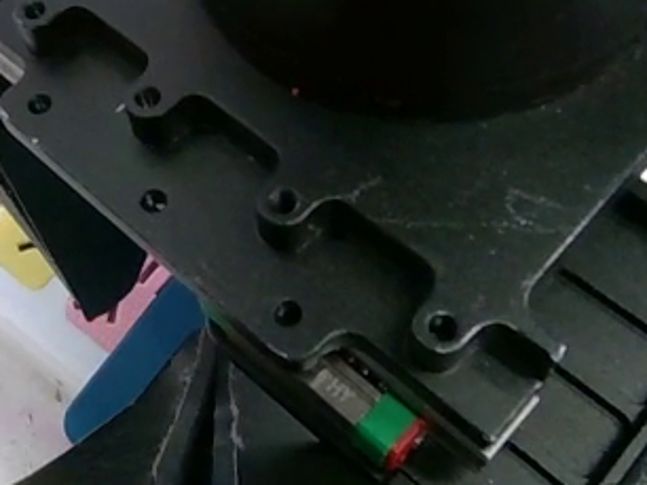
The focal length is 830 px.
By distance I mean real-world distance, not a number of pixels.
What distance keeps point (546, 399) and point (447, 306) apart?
2.4cm

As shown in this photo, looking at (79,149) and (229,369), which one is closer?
(79,149)

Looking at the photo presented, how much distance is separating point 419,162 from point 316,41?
1.6 centimetres

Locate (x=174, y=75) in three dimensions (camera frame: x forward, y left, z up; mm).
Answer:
(92, 17, 19)

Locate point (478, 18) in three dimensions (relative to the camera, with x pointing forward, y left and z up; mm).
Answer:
(75, -14, 20)

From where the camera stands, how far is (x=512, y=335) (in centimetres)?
7.9

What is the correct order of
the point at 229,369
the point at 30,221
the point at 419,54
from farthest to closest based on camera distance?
the point at 30,221 → the point at 229,369 → the point at 419,54

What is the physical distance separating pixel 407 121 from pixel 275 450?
0.126 ft

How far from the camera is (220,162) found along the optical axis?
0.092 m

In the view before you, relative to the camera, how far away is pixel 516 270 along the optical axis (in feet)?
0.266

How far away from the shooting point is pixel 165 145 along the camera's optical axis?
0.305ft

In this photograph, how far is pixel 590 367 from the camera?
0.096 metres

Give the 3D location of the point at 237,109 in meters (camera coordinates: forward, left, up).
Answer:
(0.090, 0.009, 0.014)

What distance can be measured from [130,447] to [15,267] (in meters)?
0.148

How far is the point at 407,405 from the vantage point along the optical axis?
86 mm

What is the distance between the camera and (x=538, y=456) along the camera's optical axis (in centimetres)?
9.2

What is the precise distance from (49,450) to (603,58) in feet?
0.633

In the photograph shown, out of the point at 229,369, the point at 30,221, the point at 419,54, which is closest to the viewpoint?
the point at 419,54

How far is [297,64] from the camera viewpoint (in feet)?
0.284

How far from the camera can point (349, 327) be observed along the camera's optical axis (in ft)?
0.274

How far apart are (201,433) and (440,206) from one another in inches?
1.61

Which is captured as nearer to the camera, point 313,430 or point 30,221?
point 313,430

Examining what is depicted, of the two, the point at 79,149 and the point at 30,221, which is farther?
the point at 30,221
